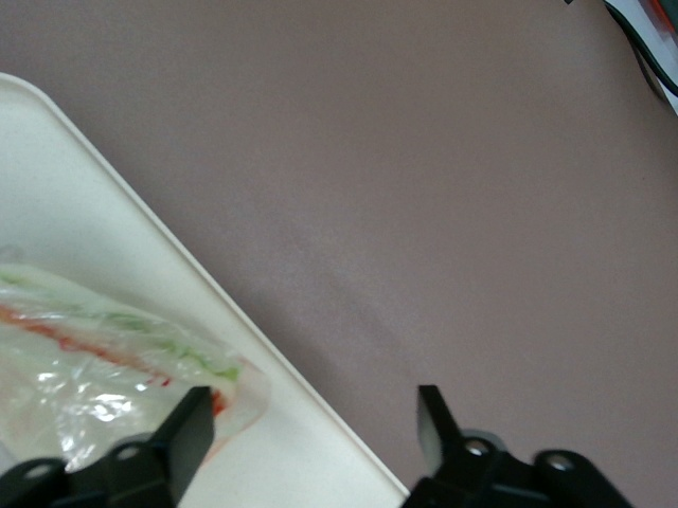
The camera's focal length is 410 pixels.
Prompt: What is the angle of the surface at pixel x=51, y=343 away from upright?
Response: Roughly 88°

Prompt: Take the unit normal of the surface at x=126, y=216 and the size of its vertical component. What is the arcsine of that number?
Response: Roughly 90°

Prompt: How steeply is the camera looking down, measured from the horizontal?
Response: Roughly 75°

